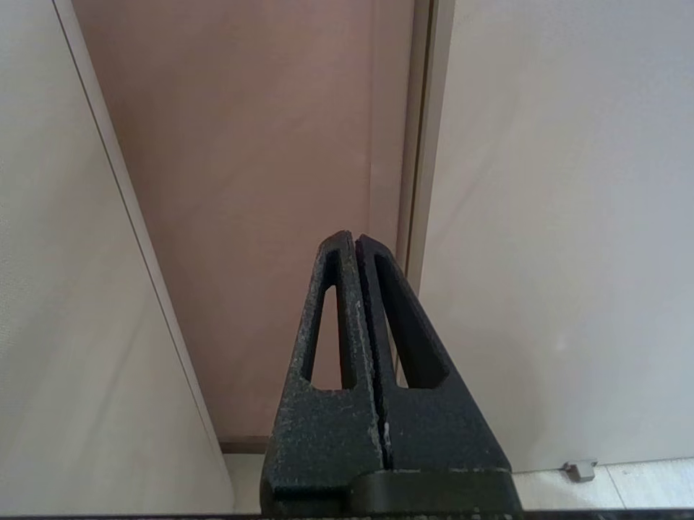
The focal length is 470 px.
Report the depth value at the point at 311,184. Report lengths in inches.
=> Maybe 21.8 inches.
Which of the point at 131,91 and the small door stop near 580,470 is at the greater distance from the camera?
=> Probably the small door stop near 580,470.
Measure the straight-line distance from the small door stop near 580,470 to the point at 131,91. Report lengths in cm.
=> About 88.7 centimeters apart.
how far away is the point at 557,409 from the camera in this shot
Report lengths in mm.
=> About 725 millimeters from the camera.
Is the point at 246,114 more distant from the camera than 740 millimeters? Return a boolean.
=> False
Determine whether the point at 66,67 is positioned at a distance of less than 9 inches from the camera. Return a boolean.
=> False
